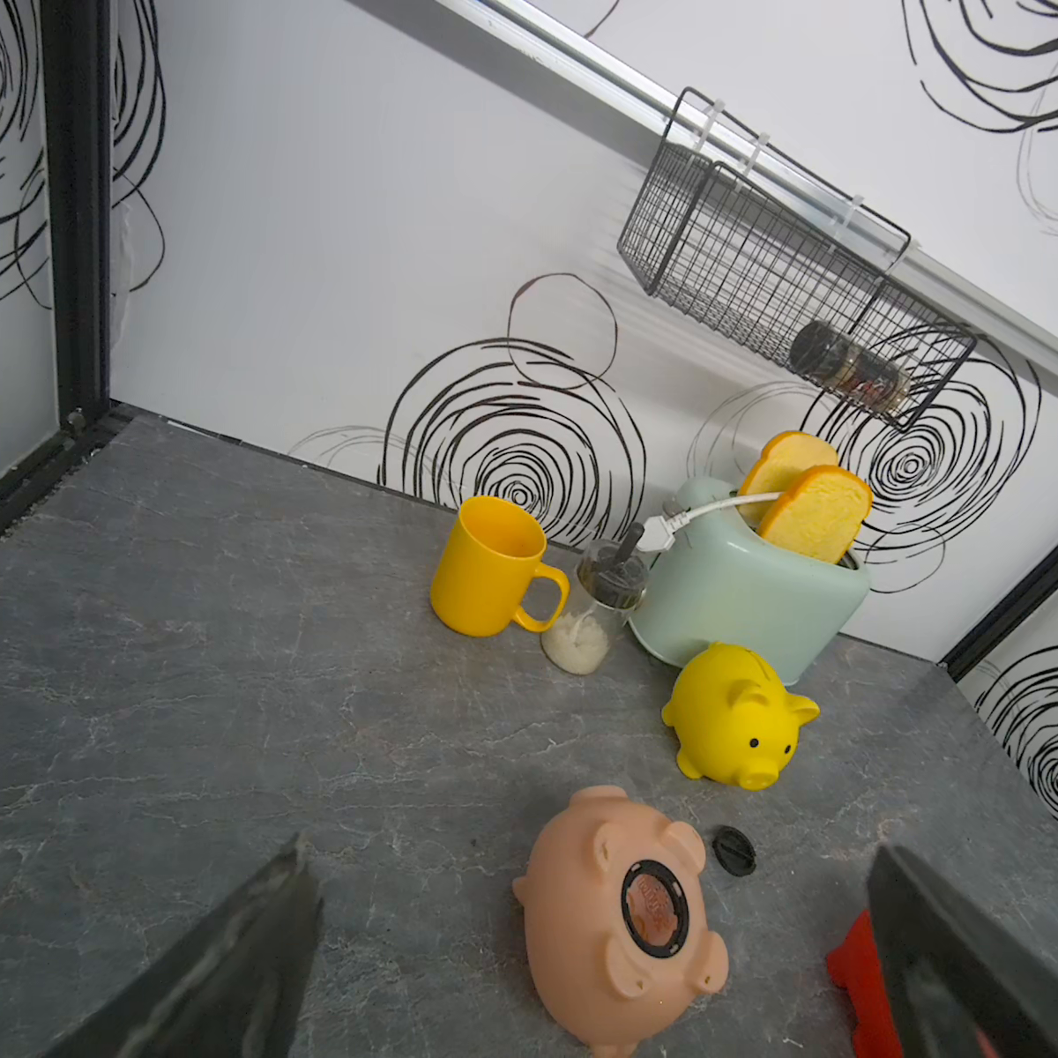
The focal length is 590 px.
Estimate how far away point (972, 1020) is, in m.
0.07
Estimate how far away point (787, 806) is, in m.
0.56
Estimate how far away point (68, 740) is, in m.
0.34
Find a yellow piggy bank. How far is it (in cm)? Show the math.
Location: (733, 714)
Endpoints: (689, 778), (771, 667)
Size in the image = √((771 − 689)² + (778 − 667)²) = 138 px
Actual size ≈ 11.7 cm
Depth = focal length × actual size / size in the image = 590 × 11.7 / 138 = 50.0 cm
